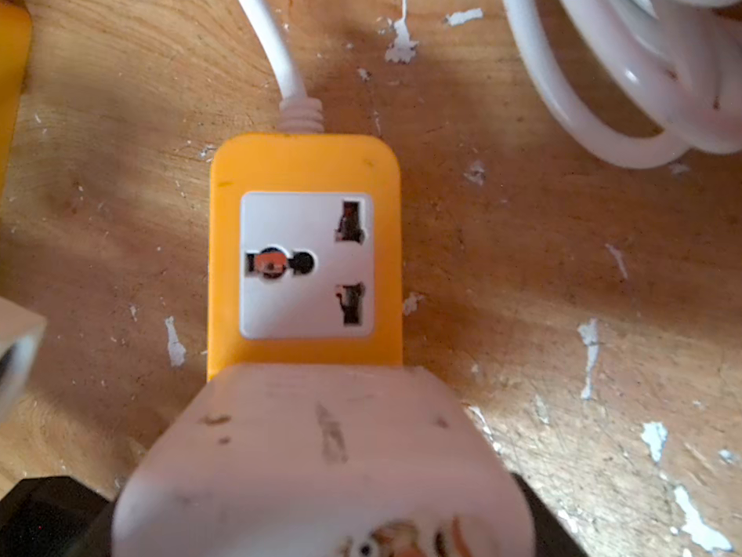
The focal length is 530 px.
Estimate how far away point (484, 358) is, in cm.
15.8
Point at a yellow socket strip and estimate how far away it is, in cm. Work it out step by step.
Pixel: (305, 165)
Edge pixels: (208, 255), (401, 253)
Span in the image = sqrt((401 - 208)**2 + (255 - 253)**2) = 193 px
Physical span ~ 4.6 cm
Distance from the camera = focal length * physical span / span in the image = 530 * 4.6 / 193 = 12.6 cm
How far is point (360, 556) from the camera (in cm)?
6.5
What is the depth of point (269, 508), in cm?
6.5
